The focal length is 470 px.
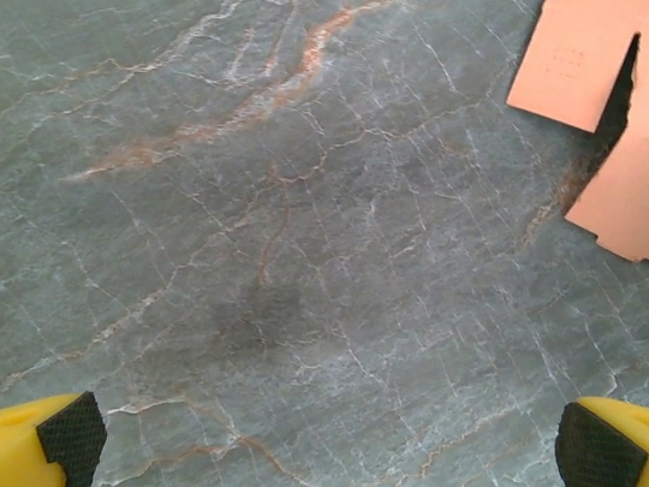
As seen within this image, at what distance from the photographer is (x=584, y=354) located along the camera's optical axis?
176mm

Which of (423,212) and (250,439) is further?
(423,212)

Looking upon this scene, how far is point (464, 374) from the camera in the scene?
168 mm

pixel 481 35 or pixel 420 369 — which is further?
pixel 481 35

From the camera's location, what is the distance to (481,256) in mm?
176

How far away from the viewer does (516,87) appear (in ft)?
0.617

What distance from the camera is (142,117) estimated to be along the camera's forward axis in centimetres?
16.6

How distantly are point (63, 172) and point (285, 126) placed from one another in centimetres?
7.8

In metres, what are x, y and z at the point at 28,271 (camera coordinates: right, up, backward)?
(-0.097, -0.009, -0.154)

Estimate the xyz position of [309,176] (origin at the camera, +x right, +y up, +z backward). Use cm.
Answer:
(-0.5, 2.4, -17.2)

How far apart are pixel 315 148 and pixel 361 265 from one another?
0.046 metres

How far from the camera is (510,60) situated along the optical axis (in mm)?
191

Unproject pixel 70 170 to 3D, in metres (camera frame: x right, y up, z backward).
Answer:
(-0.087, 0.025, -0.160)

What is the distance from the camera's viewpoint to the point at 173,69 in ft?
0.560

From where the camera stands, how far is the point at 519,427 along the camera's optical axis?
16.8 centimetres

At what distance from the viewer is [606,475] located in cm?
7.9

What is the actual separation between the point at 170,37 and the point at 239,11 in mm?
28

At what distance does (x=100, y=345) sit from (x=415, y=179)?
124mm

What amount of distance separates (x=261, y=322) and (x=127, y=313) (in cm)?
4.4

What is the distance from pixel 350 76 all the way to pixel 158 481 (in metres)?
0.156
